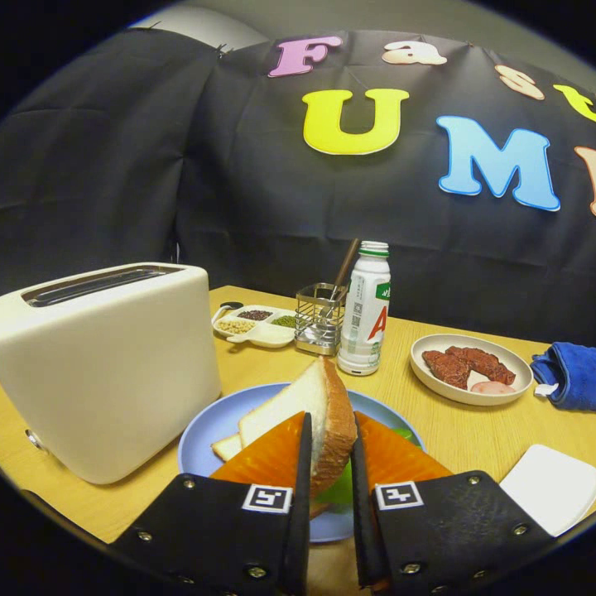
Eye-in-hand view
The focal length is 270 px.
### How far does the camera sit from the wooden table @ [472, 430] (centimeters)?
The wooden table @ [472, 430] sits about 24.4 centimeters away.

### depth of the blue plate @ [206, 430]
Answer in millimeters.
Maybe 191 millimeters.

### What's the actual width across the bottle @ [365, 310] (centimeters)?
My estimate is 5.6 centimeters.

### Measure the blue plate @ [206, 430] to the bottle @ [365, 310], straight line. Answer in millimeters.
Around 247 millimeters, point to point.

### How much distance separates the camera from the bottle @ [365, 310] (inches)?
Maybe 13.5 inches.

